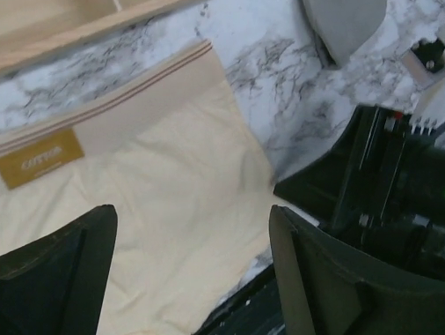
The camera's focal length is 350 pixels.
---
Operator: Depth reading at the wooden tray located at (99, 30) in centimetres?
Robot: The wooden tray located at (99, 30) sits about 20.4 cm away.
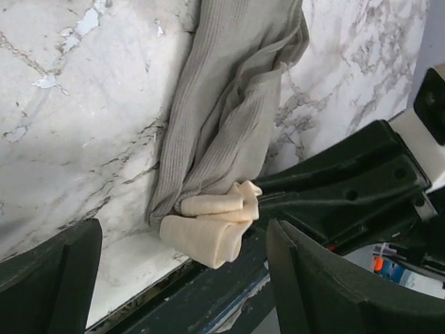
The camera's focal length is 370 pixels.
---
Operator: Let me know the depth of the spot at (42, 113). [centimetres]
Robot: It's 14.5 cm away.
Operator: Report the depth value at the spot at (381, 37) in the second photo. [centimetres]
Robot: Around 47.3 cm.
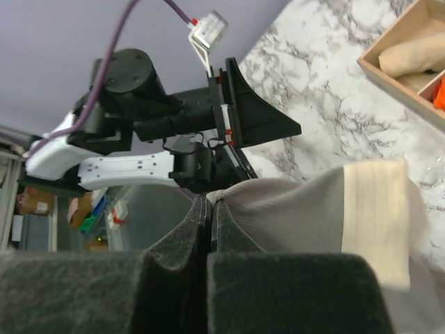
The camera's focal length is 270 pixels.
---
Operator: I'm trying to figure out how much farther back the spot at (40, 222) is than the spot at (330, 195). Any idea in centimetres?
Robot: Close to 190.7 cm.
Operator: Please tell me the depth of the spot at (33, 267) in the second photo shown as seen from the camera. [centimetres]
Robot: Somewhere near 8.9 cm.
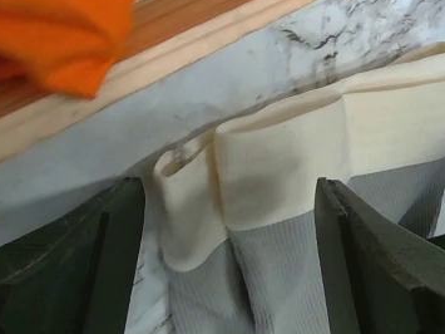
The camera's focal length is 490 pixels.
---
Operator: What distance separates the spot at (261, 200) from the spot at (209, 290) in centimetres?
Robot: That's roughly 3.8 cm.
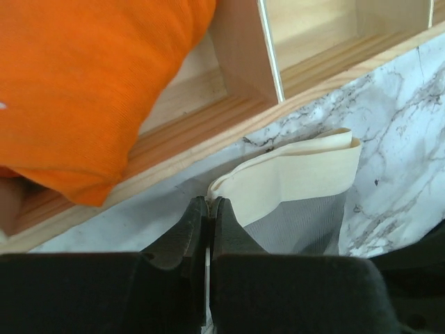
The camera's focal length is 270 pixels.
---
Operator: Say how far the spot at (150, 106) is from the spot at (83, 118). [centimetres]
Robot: Best guess: 2.6 cm.
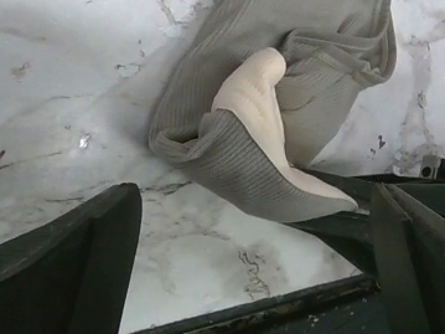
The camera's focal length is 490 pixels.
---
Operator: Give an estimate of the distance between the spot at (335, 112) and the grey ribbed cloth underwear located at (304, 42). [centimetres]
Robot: roughly 4.0 cm
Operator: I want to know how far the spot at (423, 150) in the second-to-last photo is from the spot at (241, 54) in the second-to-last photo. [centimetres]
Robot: 26.3 cm
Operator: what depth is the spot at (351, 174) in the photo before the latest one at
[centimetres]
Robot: The camera is 20.2 cm from the spot at (351, 174) in the photo before the latest one.
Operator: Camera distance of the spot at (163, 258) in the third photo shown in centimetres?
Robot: Its depth is about 7.0 cm.
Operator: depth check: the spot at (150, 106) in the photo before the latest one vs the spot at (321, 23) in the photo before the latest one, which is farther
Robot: It's the spot at (321, 23) in the photo before the latest one.
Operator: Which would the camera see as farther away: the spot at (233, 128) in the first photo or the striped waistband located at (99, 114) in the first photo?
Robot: The farther one is the spot at (233, 128) in the first photo.
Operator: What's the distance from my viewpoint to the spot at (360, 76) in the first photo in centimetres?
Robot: Looks like 41.7 cm.
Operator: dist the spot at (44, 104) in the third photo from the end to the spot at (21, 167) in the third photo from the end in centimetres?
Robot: About 5.7 cm, straight-line.
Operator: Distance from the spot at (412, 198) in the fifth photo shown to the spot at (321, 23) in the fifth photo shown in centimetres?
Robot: I'd say 24.2 cm.
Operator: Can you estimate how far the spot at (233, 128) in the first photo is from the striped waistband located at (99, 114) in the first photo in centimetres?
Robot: Looks like 12.5 cm.
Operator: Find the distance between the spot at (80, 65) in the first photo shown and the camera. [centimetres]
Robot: It's roughly 24.6 cm from the lens.
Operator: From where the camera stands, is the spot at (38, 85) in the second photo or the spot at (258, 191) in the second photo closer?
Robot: Looks like the spot at (38, 85) in the second photo.
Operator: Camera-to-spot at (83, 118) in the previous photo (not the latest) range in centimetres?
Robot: About 7.6 cm from the camera.
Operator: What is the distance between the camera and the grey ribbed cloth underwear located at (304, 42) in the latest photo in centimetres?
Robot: Around 20.6 cm.
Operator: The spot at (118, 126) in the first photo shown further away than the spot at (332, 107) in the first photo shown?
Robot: no
